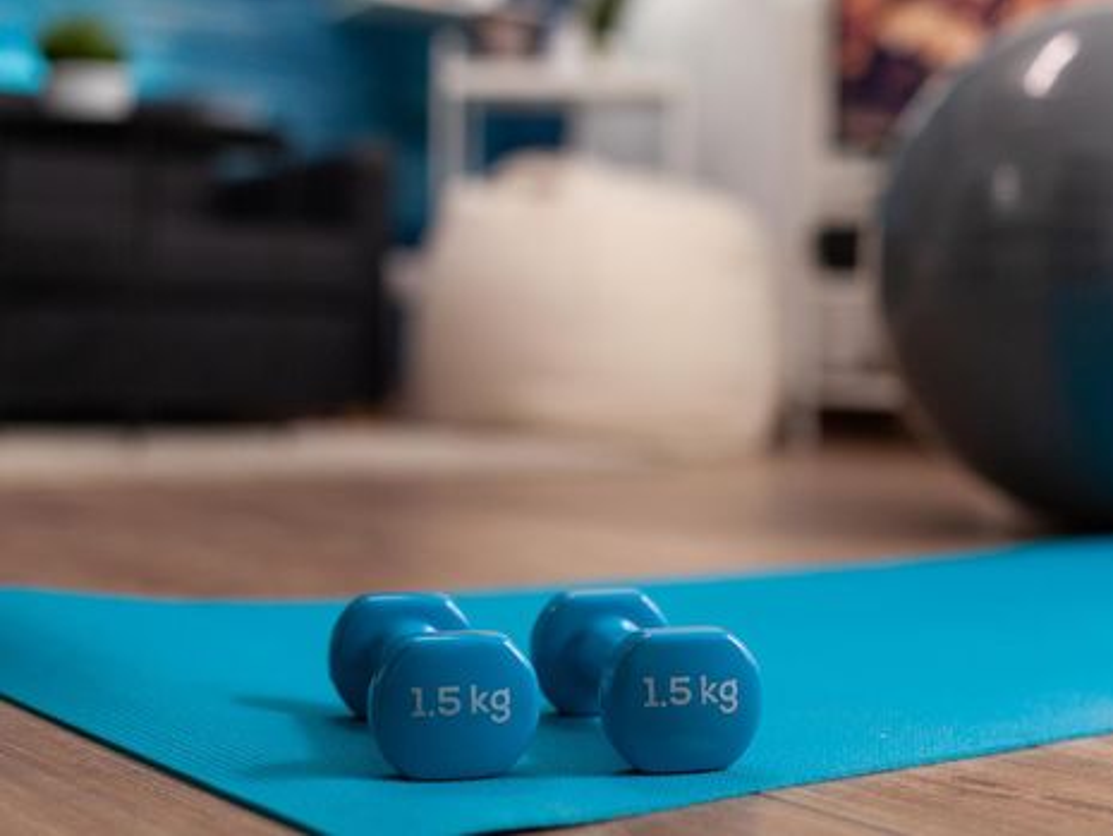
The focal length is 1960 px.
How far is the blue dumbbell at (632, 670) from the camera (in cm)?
110.9
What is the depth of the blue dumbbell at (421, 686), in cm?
109.2
